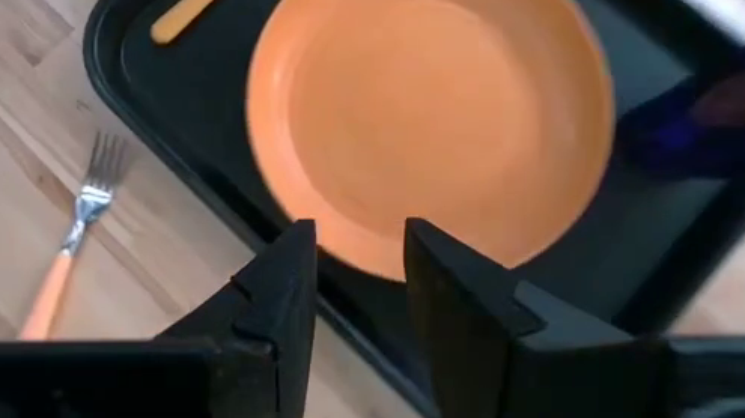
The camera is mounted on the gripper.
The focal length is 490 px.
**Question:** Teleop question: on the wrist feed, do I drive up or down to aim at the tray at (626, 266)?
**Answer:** down

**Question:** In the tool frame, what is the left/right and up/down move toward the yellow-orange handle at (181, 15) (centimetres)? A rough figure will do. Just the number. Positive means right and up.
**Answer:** [-12, 2]

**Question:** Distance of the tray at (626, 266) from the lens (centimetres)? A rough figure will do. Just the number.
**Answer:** 35

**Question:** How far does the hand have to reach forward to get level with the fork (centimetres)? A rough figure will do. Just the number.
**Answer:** 25

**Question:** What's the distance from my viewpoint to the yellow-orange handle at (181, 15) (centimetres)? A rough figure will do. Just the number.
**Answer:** 38

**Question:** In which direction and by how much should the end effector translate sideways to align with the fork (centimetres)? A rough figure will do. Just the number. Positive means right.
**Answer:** -17

